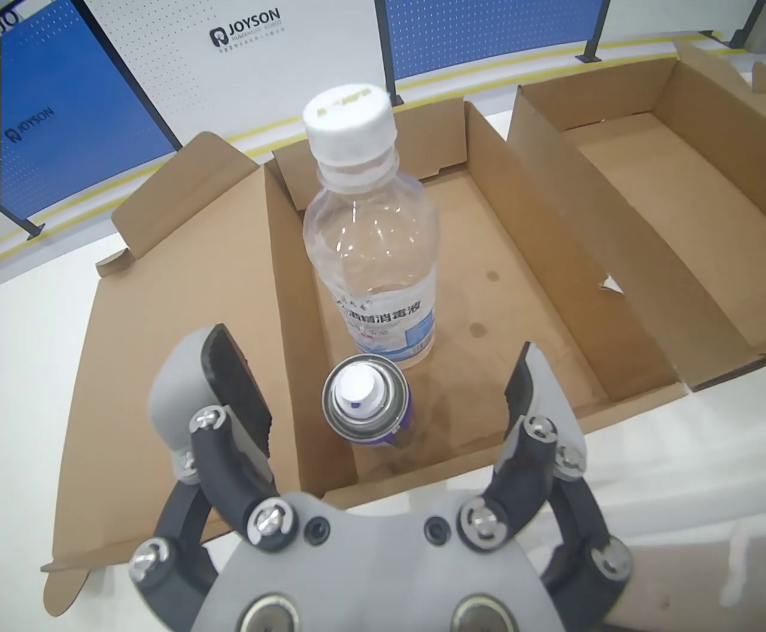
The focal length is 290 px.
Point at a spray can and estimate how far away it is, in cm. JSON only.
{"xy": [367, 407], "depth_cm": 12.5}
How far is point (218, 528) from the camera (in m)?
0.137
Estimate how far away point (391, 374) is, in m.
0.135
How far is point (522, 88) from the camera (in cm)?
27.9
